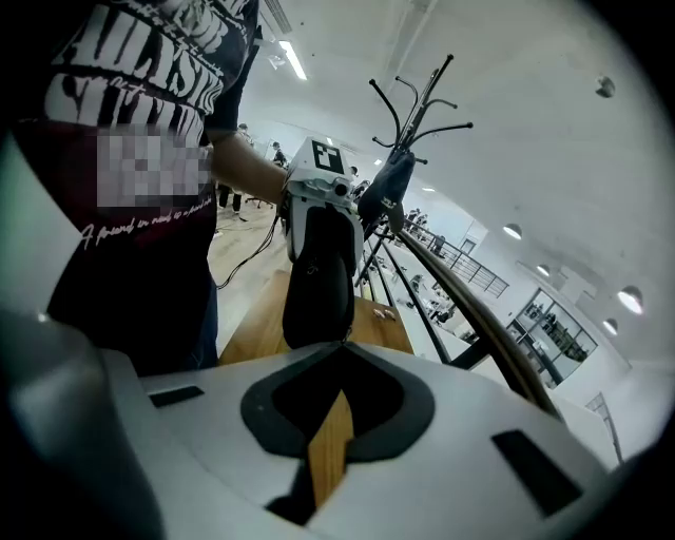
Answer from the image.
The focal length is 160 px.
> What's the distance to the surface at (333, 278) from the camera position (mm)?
155 mm
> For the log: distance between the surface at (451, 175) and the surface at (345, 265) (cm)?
480.7 cm
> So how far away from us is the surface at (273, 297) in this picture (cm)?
51.4 cm
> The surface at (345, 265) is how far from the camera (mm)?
189 mm
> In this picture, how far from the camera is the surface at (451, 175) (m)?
3.312 m
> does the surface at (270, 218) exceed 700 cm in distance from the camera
no
